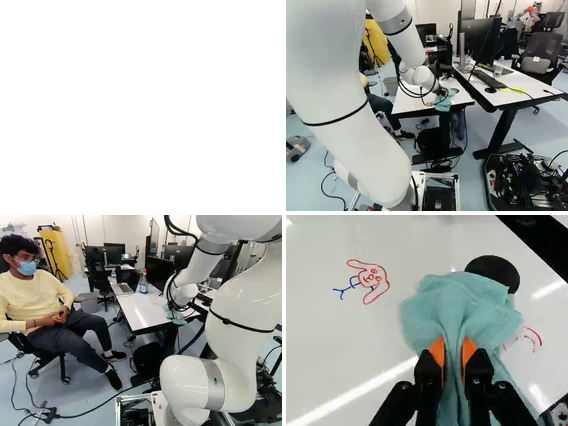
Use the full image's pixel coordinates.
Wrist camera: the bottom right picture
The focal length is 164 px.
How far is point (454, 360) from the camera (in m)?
0.164
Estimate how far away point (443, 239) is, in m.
0.301
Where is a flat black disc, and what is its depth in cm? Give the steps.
Position in the image: (496, 269)
Edge pixels: (473, 259), (520, 283)
Size in pixels = √((520 − 473)² + (283 − 259)²) = 53 px
True size ≈ 8.6 cm
Depth = focal length × true size ÷ size in pixels = 164 × 8.6 ÷ 53 = 26.6 cm
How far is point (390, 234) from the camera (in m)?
0.307
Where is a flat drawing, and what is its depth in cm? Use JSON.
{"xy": [371, 276], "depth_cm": 26.7}
